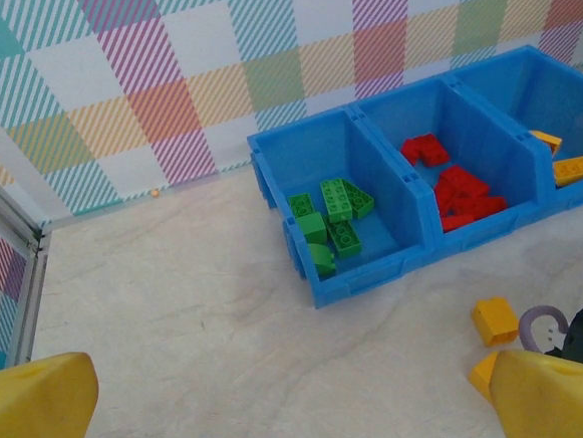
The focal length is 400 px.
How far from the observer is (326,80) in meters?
0.64

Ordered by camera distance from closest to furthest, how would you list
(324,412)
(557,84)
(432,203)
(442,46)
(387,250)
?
(324,412)
(432,203)
(387,250)
(557,84)
(442,46)

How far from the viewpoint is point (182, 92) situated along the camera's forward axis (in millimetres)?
587

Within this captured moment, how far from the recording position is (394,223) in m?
0.51

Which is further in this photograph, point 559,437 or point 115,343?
point 115,343

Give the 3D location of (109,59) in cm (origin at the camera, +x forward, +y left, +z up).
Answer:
(52.7, 24.4, 21.4)

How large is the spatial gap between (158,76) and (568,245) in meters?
0.59

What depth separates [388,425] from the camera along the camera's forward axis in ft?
1.28

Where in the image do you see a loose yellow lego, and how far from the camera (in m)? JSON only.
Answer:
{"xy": [496, 319], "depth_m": 0.413}

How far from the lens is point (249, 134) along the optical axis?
0.67 m

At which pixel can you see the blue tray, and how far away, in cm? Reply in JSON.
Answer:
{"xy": [375, 273], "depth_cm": 44.9}

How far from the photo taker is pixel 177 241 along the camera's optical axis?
0.59 metres

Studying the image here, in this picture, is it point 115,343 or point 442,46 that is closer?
point 115,343

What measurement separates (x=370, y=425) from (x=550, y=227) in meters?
0.35

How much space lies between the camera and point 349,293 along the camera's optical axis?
457 millimetres

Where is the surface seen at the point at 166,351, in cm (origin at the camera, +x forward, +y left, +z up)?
(47.5, 15.3, -16.1)

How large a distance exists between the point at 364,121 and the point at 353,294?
233mm

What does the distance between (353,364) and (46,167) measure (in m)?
0.54

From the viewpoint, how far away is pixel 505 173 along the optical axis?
1.666 feet
